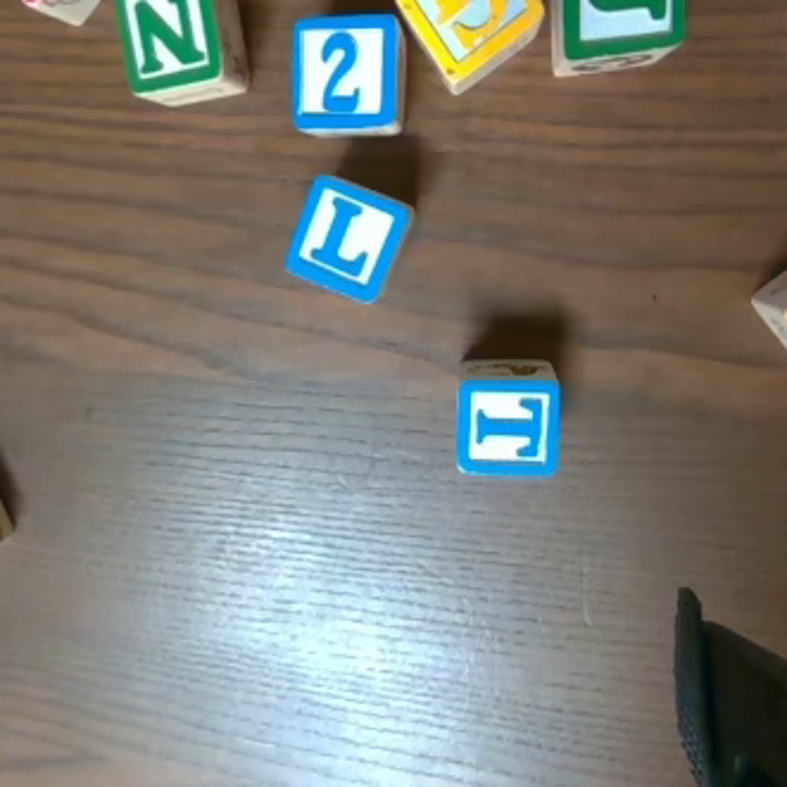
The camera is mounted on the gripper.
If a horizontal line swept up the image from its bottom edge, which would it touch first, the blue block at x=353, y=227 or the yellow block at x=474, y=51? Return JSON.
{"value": "the blue block"}
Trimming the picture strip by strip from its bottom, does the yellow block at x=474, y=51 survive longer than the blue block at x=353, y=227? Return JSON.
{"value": "yes"}
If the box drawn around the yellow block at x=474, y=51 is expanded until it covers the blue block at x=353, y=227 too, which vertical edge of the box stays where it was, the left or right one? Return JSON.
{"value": "right"}
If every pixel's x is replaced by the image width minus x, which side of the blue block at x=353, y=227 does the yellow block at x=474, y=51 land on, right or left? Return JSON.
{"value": "left"}
